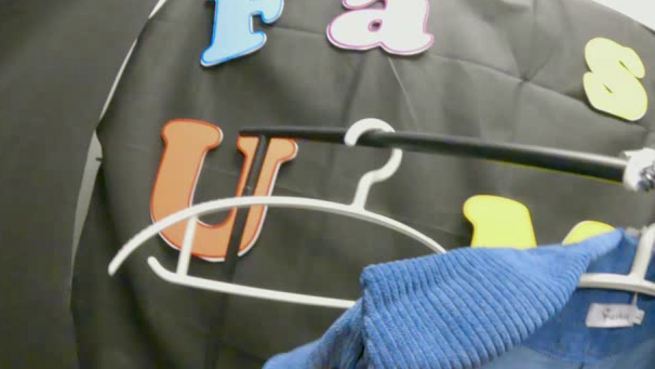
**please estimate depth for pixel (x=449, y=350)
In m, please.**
0.097 m.

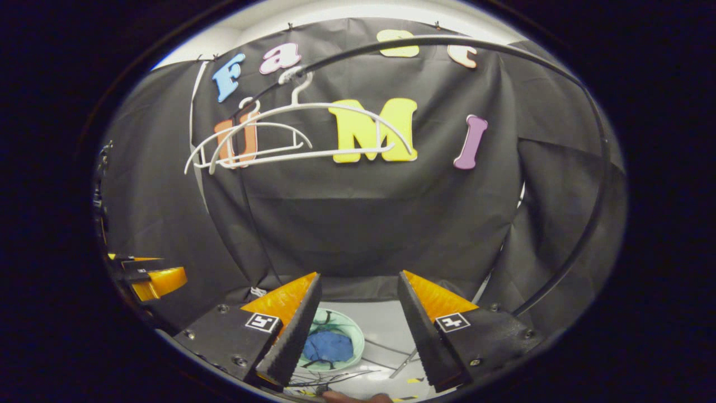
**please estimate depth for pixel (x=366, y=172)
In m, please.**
0.710 m.

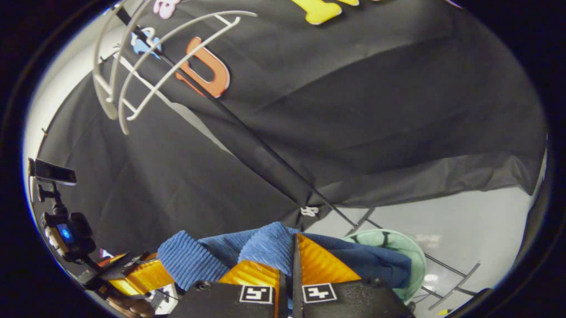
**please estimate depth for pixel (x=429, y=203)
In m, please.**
0.706 m.

